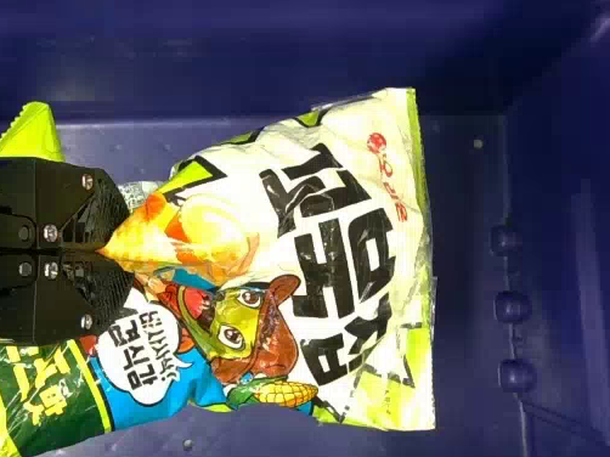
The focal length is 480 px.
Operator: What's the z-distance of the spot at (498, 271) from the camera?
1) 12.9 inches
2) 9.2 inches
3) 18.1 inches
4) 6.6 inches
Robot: 2)
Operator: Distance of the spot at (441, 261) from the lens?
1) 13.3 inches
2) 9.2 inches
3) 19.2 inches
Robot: 2)
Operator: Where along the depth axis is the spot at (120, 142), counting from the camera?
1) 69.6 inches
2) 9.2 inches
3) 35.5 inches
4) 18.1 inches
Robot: 2)
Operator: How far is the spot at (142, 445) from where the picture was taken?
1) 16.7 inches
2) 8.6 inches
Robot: 2)
